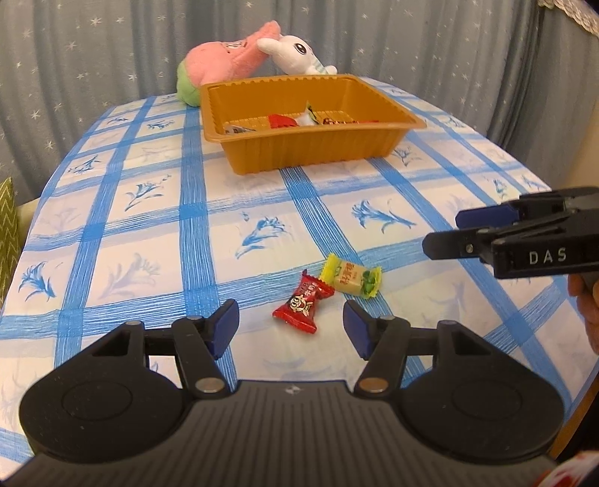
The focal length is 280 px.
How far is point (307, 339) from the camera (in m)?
0.174
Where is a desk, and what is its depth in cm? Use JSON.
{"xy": [112, 232], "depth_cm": 23.8}
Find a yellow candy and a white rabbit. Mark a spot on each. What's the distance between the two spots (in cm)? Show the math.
Yellow candy: at (352, 279), depth ~ 19.6 cm
White rabbit: at (296, 49), depth ~ 44.6 cm
Difference across the image ~ 39.0 cm
Depth difference = 44.6 - 19.6 = 25.0 cm
Total distance = sqrt(difference across the image**2 + depth difference**2) = sqrt(39.0**2 + 25.0**2) = 46.3 cm
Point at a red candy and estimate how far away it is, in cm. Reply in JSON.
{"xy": [303, 304], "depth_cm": 17.6}
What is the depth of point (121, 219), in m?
0.252
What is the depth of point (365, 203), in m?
0.281
